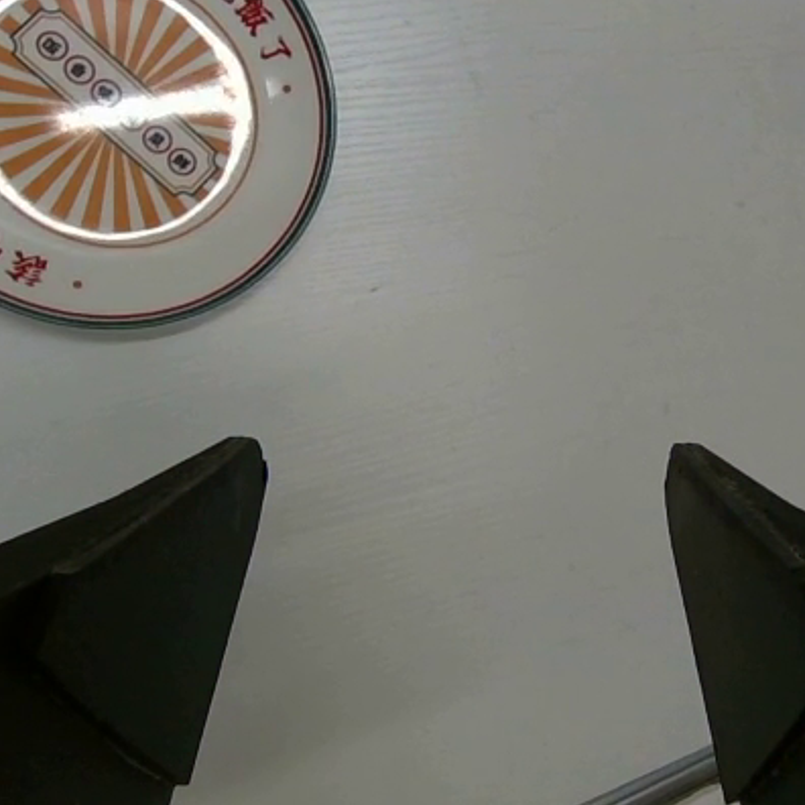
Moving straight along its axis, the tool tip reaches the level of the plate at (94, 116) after 198 mm.
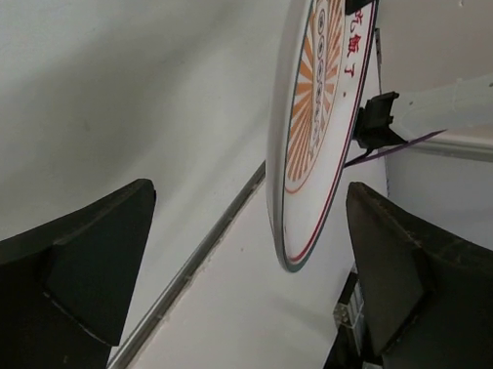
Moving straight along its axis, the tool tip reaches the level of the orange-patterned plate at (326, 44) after 86 mm.
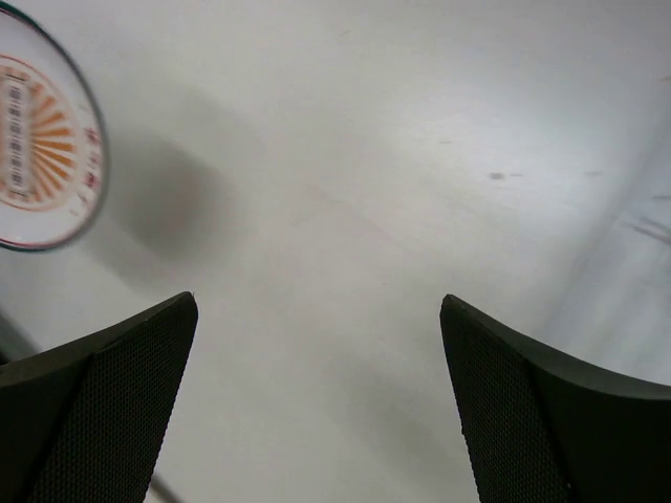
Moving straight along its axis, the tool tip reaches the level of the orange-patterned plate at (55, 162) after 168 mm.
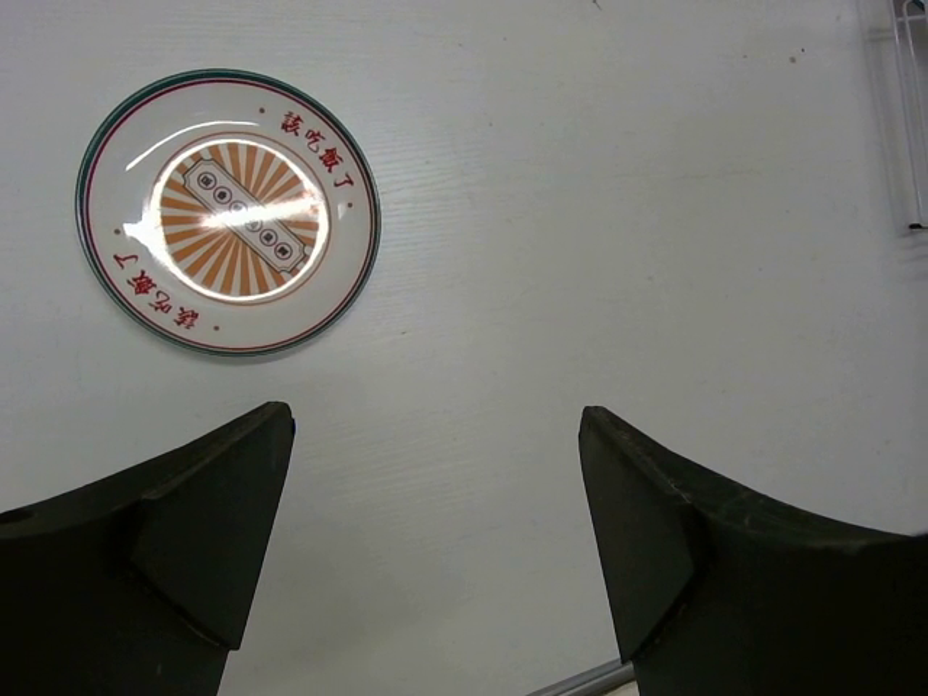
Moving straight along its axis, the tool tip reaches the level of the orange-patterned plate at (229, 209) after 220 mm.
